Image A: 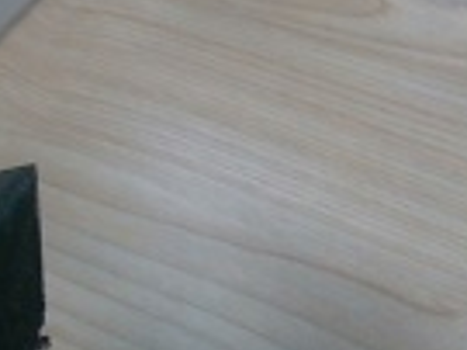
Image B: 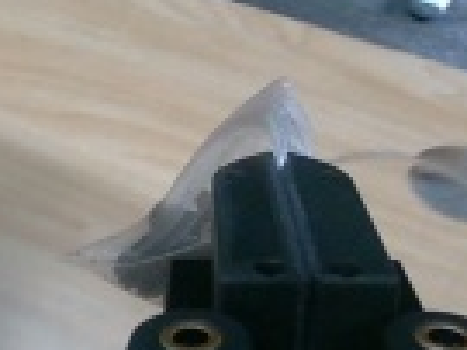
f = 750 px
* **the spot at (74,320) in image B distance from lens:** 0.29 meters.
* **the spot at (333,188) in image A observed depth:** 0.20 meters.
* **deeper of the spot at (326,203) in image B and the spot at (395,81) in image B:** The spot at (395,81) in image B.
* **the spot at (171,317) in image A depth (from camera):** 0.18 meters.
